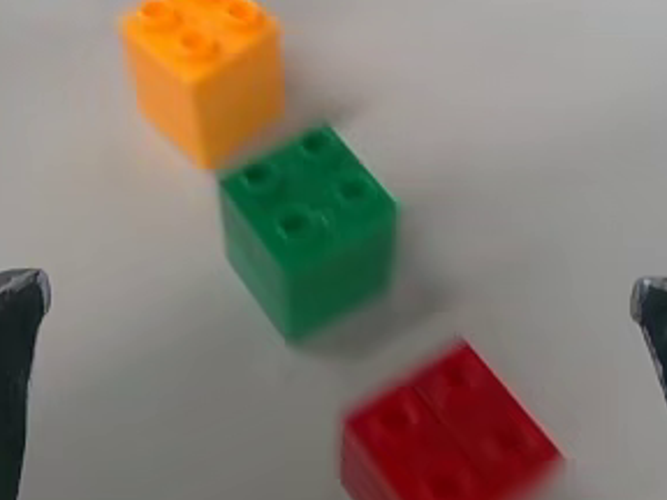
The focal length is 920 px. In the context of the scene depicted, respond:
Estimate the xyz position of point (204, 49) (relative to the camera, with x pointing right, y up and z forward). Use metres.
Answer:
(-0.032, 0.050, 0.222)

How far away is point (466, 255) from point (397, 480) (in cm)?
7.3

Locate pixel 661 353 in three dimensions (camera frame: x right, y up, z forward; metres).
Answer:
(0.036, -0.011, 0.102)

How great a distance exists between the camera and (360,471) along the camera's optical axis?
0.19m

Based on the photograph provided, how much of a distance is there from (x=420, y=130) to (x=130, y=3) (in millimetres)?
100

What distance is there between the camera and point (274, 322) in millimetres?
221

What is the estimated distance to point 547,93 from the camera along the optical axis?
0.26 m

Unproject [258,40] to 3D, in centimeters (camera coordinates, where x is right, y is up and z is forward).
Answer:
(-1.9, 5.3, 22.8)

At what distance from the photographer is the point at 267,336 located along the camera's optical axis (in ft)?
0.72

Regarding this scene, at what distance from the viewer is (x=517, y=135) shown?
0.25 metres

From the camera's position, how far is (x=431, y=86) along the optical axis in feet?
0.86

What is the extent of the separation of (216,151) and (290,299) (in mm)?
58

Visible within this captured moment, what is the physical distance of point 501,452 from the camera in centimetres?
18.1

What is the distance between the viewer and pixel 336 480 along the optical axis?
0.658 feet

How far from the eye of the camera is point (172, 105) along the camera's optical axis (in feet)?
0.78
